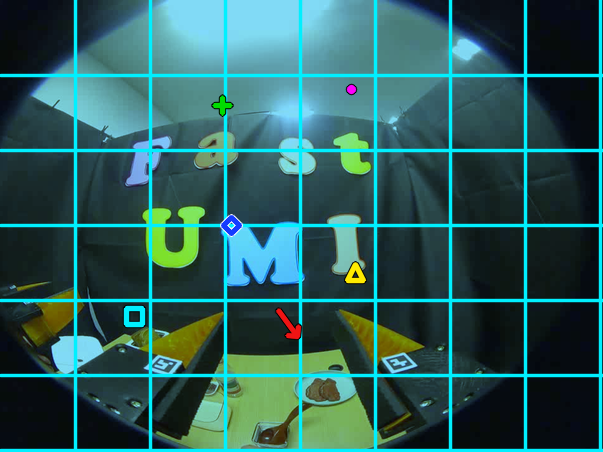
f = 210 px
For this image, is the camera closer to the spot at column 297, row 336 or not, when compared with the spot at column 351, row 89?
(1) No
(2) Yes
2
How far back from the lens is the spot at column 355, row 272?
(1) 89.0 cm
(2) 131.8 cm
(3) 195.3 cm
1
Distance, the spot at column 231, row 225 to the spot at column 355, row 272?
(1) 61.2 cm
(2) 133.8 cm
1
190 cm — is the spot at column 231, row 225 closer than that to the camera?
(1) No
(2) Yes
2
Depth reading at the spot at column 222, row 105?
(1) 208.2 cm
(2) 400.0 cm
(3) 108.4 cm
1
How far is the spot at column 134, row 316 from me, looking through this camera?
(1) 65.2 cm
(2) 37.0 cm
1
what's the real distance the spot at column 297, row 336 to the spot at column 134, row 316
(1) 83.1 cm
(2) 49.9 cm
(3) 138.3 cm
1
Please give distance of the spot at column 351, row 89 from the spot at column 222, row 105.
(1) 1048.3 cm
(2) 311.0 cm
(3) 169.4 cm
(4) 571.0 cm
3
